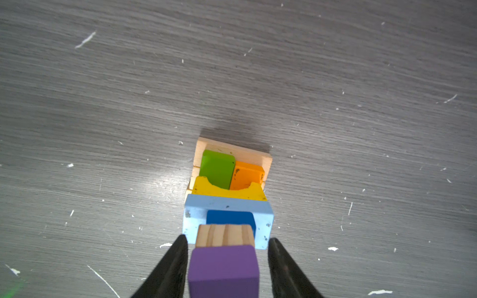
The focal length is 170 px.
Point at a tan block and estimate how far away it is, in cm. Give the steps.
Position in the image: (214, 235)
Edge pixels: (197, 235), (253, 235)
Apparent size = 253 − 197 = 56 px
Physical size ≈ 2.9 cm
Distance from the camera = focal length × physical size ÷ apparent size = 170 × 2.9 ÷ 56 = 8.8 cm
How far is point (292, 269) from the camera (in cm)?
6.7
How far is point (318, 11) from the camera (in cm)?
14.0
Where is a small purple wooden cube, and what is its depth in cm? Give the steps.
Position in the image: (224, 273)
Edge pixels: (188, 271), (259, 271)
Apparent size = 259 − 188 = 71 px
Physical size ≈ 2.9 cm
Distance from the camera = focal length × physical size ÷ apparent size = 170 × 2.9 ÷ 71 = 6.9 cm
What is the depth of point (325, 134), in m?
0.171
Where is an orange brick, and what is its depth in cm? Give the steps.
Position in the image: (249, 173)
Edge pixels: (232, 174), (262, 182)
Apparent size = √((262 − 232)² + (182 − 174)²) = 31 px
Physical size ≈ 2.8 cm
Distance from the camera = focal length × physical size ÷ apparent size = 170 × 2.8 ÷ 31 = 15.4 cm
